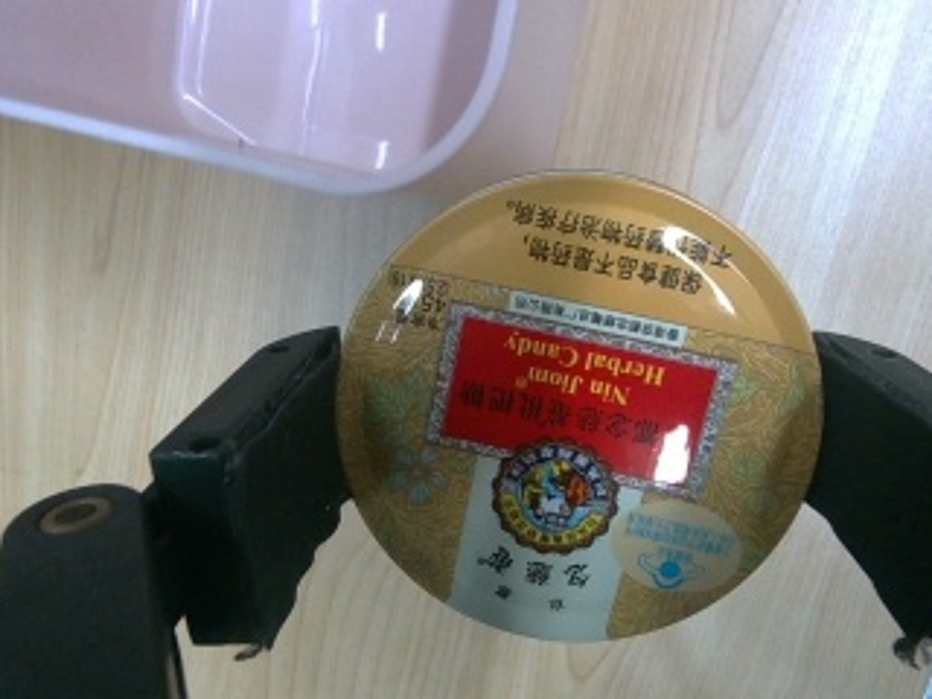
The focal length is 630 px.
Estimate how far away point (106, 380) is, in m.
0.264
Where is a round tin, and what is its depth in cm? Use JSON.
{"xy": [578, 388], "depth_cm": 8.6}
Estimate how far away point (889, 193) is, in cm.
20.6
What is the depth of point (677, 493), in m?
0.088
